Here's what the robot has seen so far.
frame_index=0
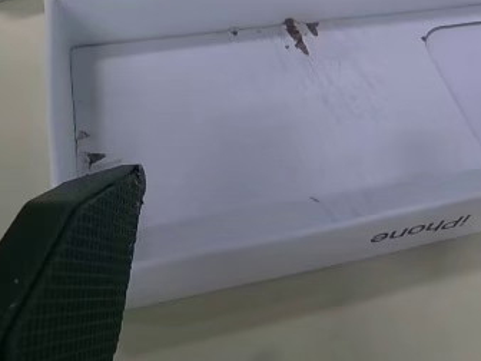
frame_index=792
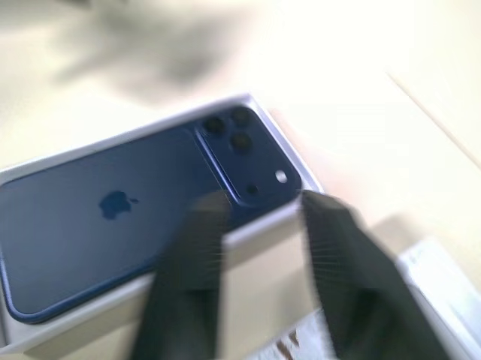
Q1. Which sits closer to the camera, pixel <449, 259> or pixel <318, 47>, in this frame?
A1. It looks like pixel <449, 259> is nearer.

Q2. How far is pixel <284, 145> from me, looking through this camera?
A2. Depth: 20.3 cm.

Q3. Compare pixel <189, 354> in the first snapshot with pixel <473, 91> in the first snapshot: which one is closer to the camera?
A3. Going with pixel <189, 354> in the first snapshot.

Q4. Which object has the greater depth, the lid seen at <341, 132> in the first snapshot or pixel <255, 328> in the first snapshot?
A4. Looks like the lid seen at <341, 132> in the first snapshot.

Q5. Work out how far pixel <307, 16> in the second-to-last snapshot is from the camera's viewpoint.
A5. It's about 20.6 cm away.

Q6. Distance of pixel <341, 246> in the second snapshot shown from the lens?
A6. About 6.8 cm from the camera.

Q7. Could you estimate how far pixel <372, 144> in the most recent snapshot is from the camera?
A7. Depth: 21.7 cm.

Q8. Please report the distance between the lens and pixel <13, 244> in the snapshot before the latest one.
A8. Looks like 7.1 cm.

